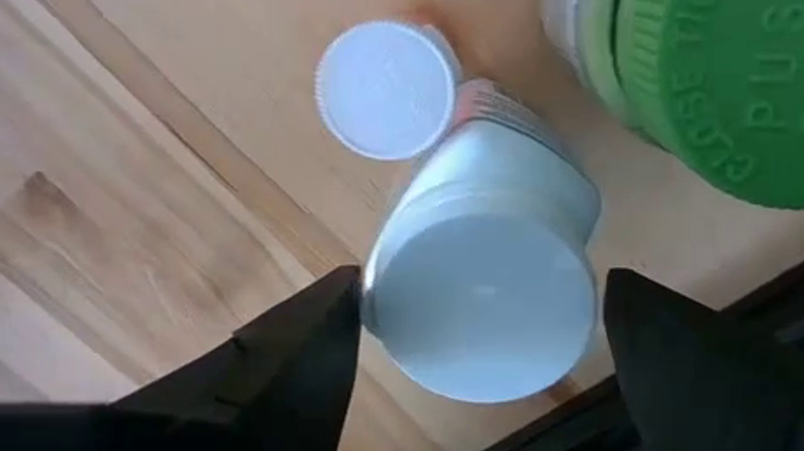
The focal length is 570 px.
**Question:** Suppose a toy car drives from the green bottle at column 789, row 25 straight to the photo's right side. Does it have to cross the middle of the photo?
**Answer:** no

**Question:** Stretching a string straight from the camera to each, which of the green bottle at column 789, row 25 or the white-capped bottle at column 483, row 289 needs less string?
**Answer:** the green bottle

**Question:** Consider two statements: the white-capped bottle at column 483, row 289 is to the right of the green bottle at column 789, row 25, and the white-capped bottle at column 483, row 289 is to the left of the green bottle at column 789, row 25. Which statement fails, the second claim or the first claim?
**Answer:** the first claim

